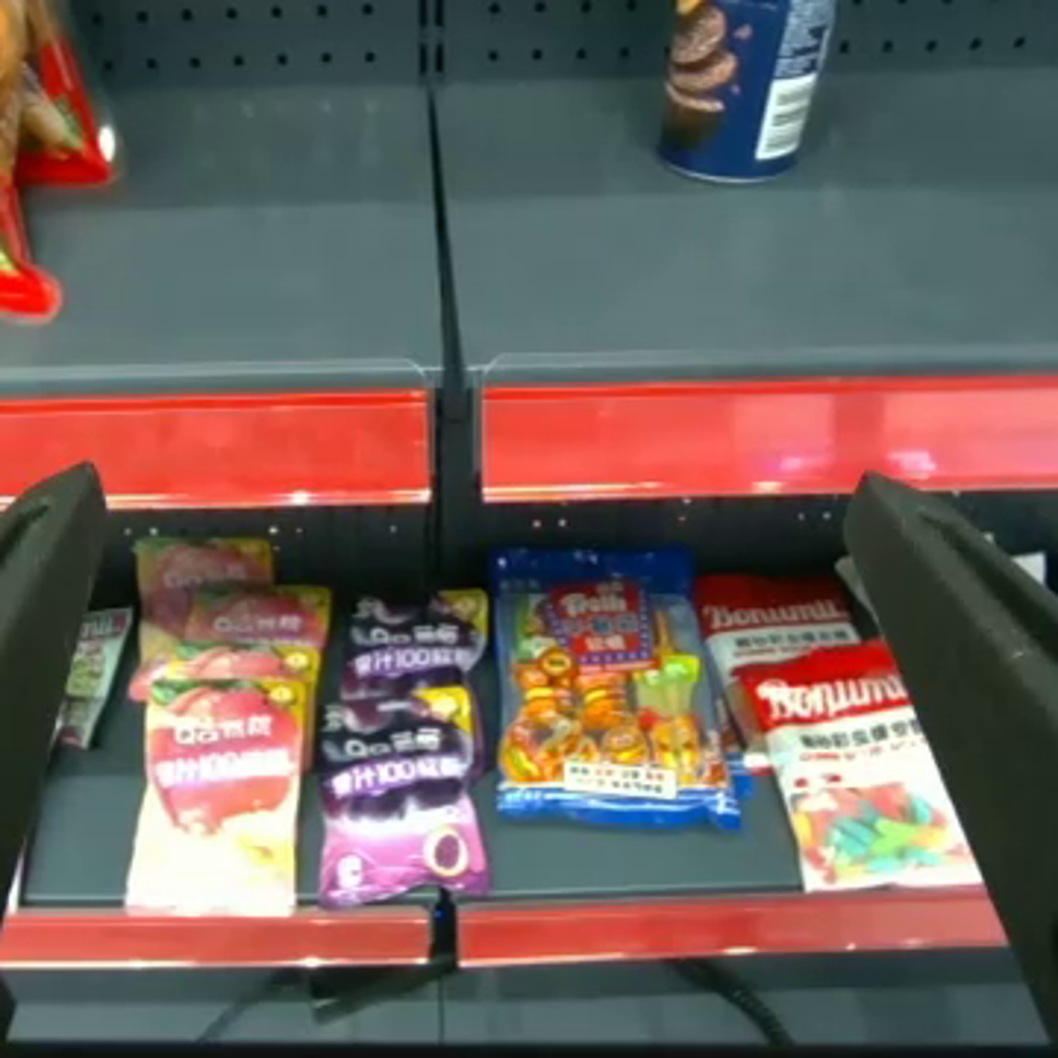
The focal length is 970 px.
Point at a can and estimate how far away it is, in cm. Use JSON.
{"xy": [715, 86], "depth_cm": 40.5}
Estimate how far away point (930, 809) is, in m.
0.618
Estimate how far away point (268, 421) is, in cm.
32.2
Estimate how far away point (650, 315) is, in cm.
34.1
